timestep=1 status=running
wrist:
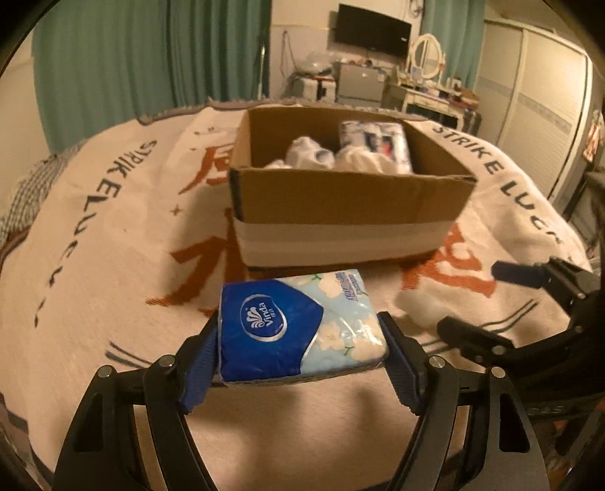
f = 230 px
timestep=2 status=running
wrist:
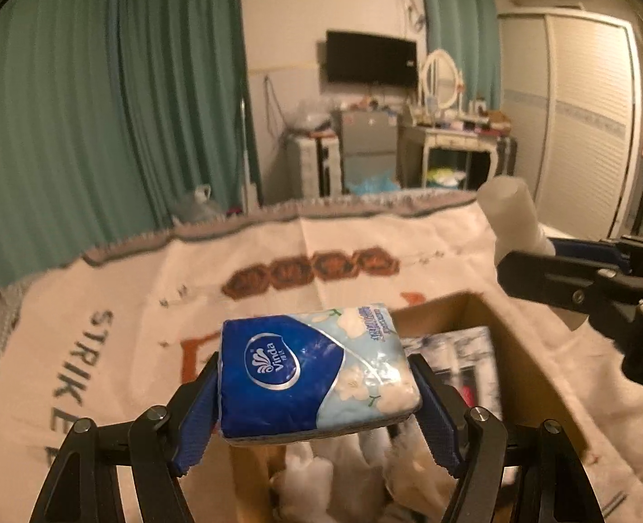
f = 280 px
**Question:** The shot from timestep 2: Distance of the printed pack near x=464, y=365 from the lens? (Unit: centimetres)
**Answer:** 17.5cm

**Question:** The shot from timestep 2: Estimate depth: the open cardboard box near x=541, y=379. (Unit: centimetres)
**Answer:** 14.2cm

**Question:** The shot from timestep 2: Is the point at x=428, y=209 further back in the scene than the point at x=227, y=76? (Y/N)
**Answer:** N

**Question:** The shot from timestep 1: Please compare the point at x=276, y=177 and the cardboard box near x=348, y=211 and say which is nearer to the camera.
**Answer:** the point at x=276, y=177

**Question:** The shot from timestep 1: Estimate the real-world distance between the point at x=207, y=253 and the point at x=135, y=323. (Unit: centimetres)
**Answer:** 11.1cm

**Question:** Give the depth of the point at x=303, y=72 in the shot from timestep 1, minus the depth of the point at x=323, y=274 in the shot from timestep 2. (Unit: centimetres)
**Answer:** 108.0cm

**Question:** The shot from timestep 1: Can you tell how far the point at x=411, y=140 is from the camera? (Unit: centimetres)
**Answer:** 25.6cm

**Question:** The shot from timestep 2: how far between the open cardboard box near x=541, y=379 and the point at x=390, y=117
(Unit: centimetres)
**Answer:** 184.6cm

